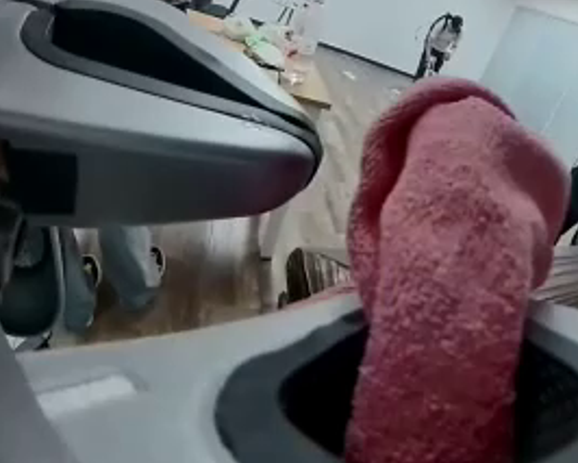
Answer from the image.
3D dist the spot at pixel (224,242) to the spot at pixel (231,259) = 104 mm
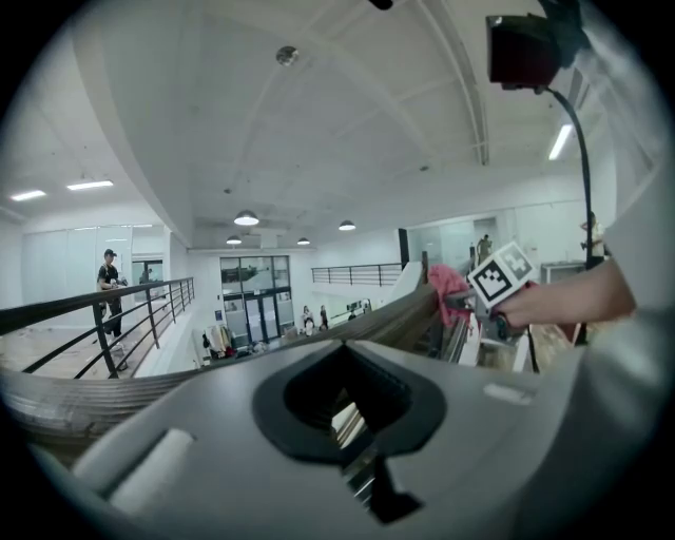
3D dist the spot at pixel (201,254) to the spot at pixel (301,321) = 5615 mm
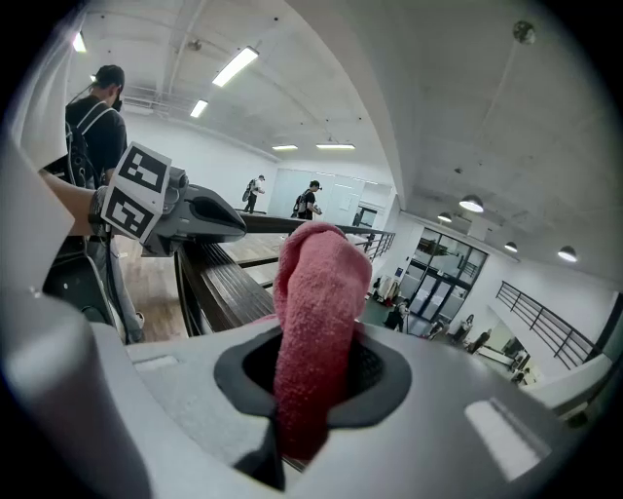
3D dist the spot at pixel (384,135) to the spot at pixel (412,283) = 6989 mm
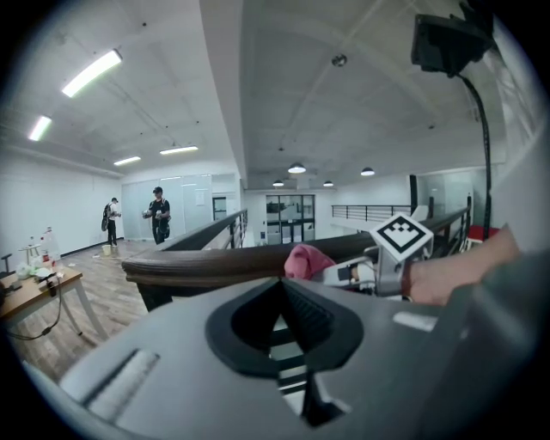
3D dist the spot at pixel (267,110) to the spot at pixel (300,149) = 2531 mm
